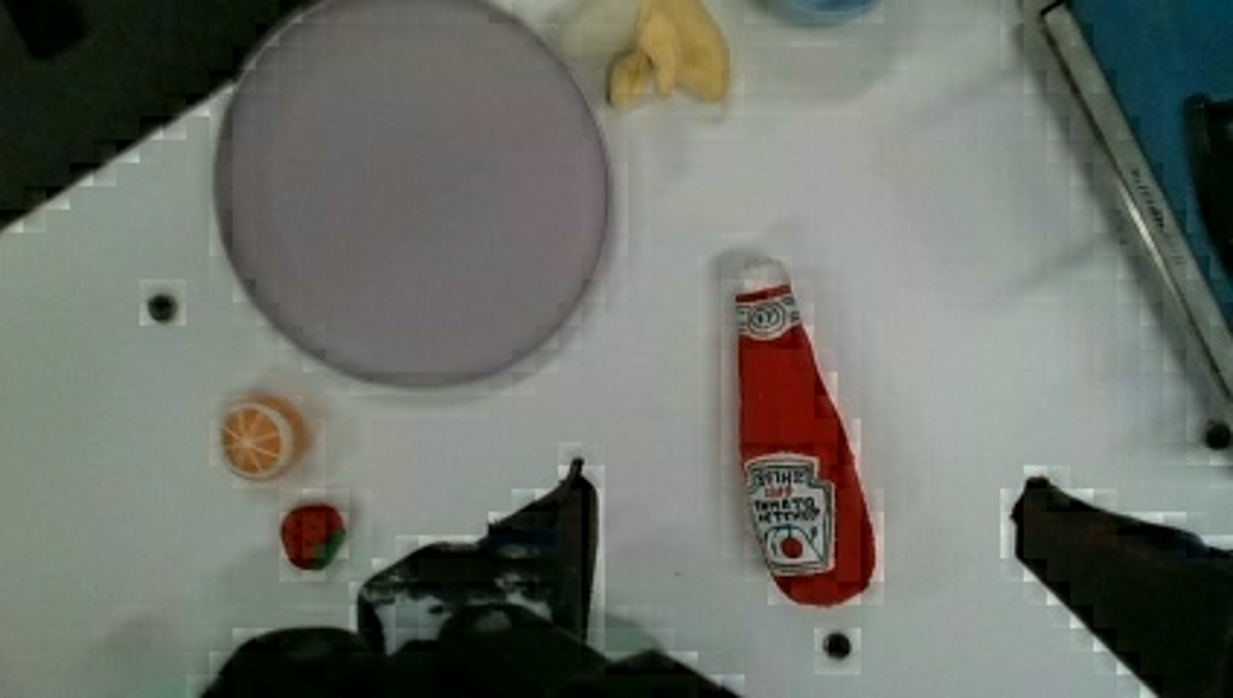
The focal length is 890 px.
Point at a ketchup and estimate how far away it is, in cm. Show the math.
Location: (798, 463)
Edge pixels: (742, 447), (837, 422)
Size in pixels = sqrt((837 - 742)**2 + (447 - 422)**2) = 98 px
Actual size ~ 5.9 cm
Depth = focal length * actual size / size in pixels = 890 * 5.9 / 98 = 53.6 cm
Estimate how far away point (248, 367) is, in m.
0.57
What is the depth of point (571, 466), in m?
0.57
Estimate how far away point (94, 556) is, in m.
0.57
